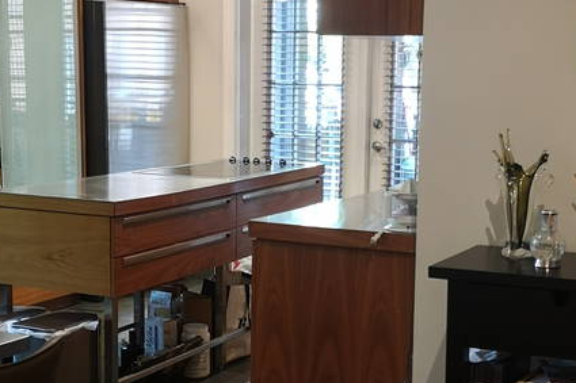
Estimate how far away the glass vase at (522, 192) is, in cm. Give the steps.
Edge pixels: (541, 152), (516, 250)
True span ≈ 28.3 cm
Span in pixels = √((541 - 516)² + (250 - 152)²) = 101 px
Focal length ≈ 1110 px
Distance from the camera = focal length × true span / span in pixels = 1110 × 28.3 / 101 = 311.0 cm
